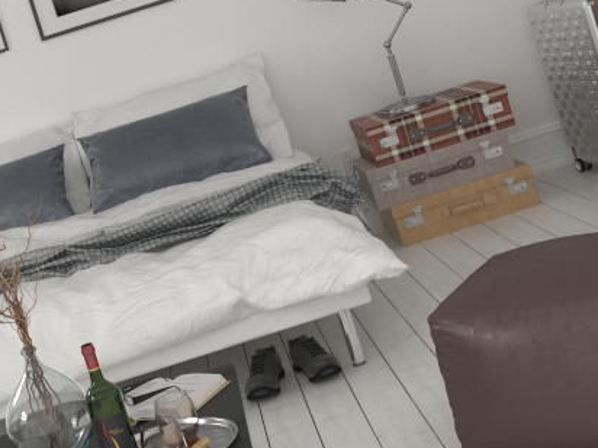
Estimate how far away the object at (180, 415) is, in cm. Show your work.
Opposite edges: (164, 390), (191, 445)
True size ≈ 14.2 cm
Apparent size = √((191 − 164)² + (445 − 390)²) = 61 px
Focal length ≈ 1290 px
Distance = focal length × true size / apparent size = 1290 × 14.2 / 61 = 300.3 cm
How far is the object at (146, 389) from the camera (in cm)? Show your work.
Opposite edges: (125, 400), (172, 379)
True size ≈ 13.2 cm
Apparent size = √((172 − 125)² + (400 − 379)²) = 51 px
Distance = focal length × true size / apparent size = 1290 × 13.2 / 51 = 333.9 cm
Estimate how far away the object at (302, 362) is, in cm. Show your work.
Opposite edges: (246, 391), (338, 362)
True size ≈ 31.7 cm
Apparent size = √((338 − 246)² + (391 − 362)²) = 96 px
Distance = focal length × true size / apparent size = 1290 × 31.7 / 96 = 426.0 cm
